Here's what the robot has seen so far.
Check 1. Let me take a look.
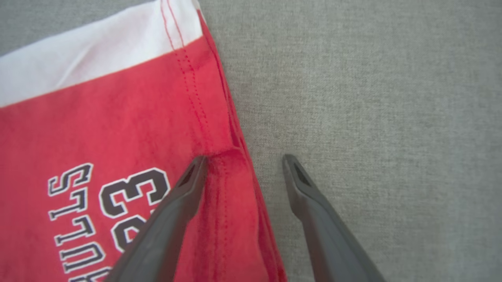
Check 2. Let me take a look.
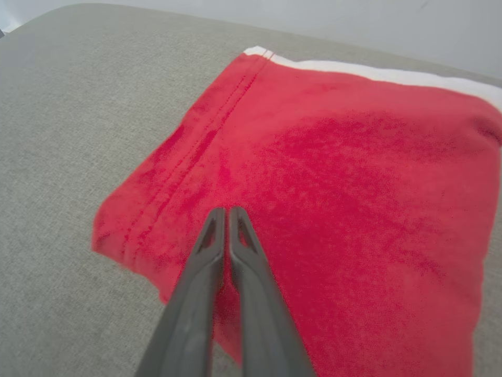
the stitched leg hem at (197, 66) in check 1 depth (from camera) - 11 cm
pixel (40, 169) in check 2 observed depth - 19 cm
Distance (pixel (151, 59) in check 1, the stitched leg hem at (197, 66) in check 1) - 3 cm
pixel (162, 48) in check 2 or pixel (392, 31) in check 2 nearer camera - pixel (162, 48) in check 2
